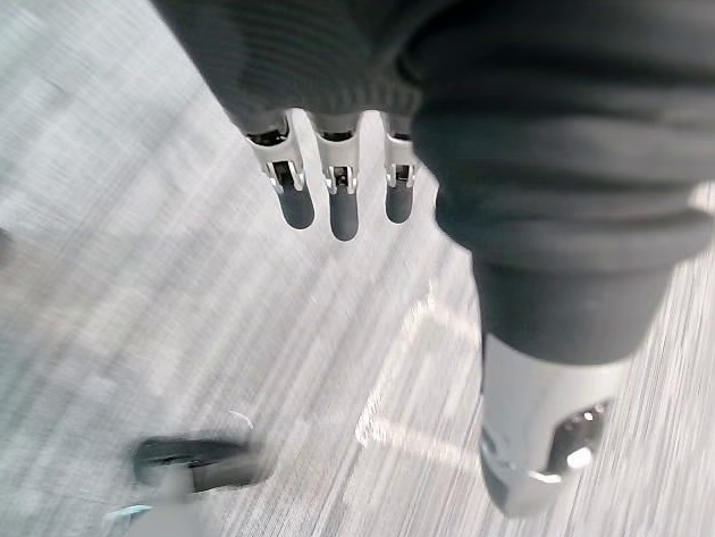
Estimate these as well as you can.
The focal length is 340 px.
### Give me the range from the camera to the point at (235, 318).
The camera is 558 mm from the point at (235, 318).

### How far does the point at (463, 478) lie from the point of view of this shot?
About 766 mm.

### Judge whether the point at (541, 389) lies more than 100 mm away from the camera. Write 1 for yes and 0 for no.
0

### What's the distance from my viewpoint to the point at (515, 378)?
I'd say 72 mm.

